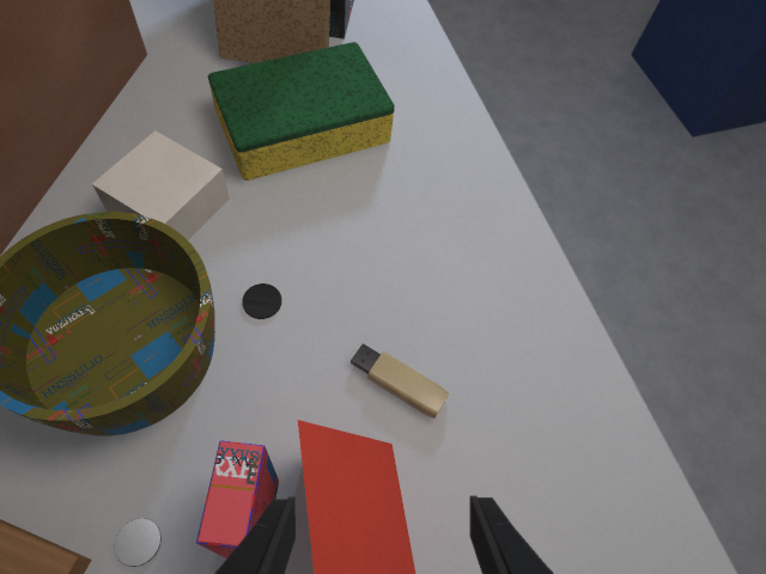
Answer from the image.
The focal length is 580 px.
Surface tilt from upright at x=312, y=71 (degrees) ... 90
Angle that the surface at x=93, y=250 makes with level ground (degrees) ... 82
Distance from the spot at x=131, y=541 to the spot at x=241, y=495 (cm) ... 8.9
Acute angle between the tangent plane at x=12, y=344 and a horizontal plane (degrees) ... 81
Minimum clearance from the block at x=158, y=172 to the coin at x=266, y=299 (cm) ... 5.0
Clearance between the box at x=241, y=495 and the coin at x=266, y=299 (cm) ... 8.5
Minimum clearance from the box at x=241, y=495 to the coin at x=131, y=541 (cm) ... 3.1
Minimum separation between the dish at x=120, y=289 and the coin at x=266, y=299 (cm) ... 1.7
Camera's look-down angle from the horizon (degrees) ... 60
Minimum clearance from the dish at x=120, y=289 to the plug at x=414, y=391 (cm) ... 7.1
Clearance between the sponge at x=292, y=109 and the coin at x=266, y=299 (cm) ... 7.6
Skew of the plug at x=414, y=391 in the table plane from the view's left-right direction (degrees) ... 32
